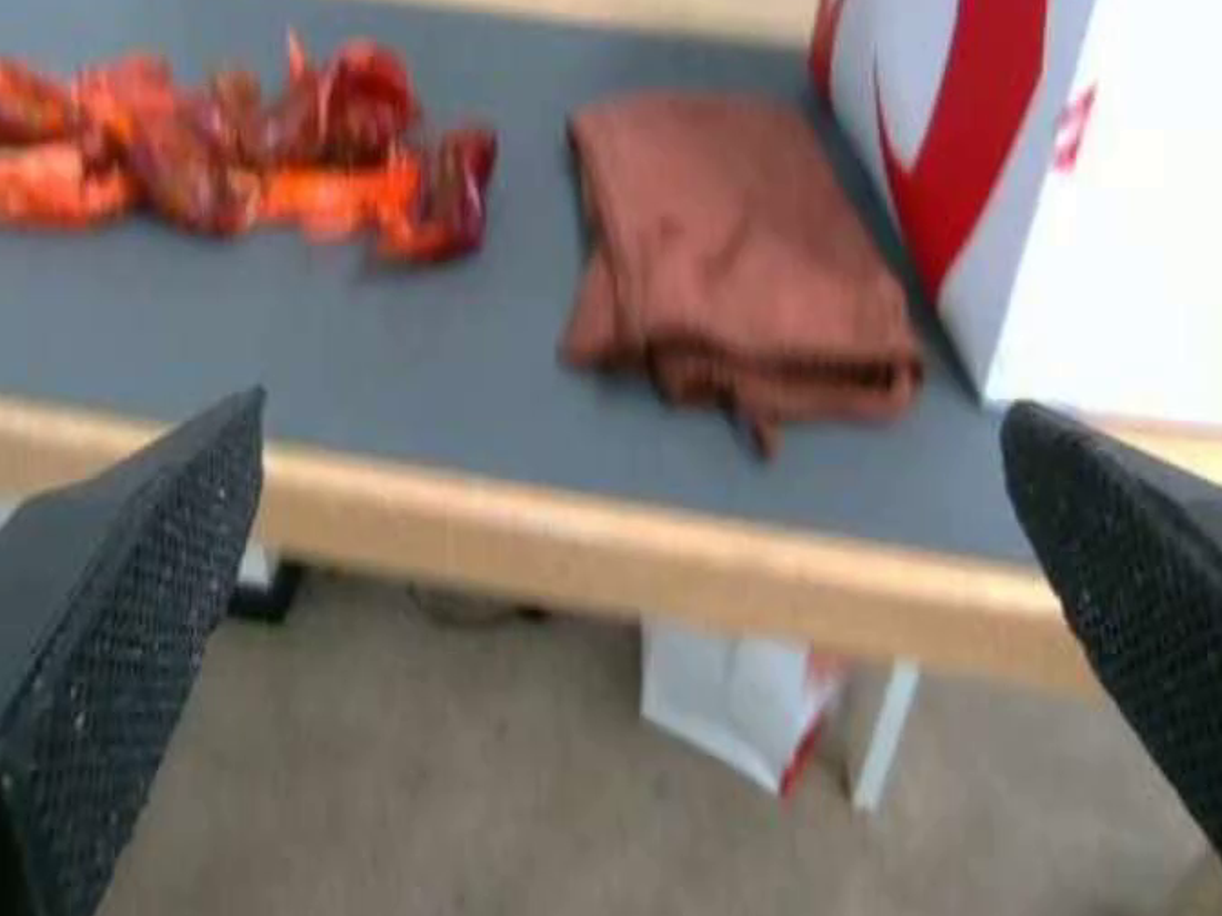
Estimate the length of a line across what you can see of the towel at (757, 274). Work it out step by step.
Real span ≈ 11.2 cm
Edge pixels: (586, 269), (901, 280)
Span in the image = √((901 − 586)² + (280 − 269)²) = 315 px
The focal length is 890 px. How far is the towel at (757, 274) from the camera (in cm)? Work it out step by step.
Distance = focal length × real span ÷ span in the image = 890 × 11.2 ÷ 315 = 31.6 cm
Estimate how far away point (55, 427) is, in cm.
27.3
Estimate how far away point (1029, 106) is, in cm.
28.7
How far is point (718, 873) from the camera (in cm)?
102.8
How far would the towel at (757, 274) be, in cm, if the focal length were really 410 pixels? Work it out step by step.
Distance = focal length × real span ÷ span in the image = 410 × 11.2 ÷ 315 = 14.6 cm
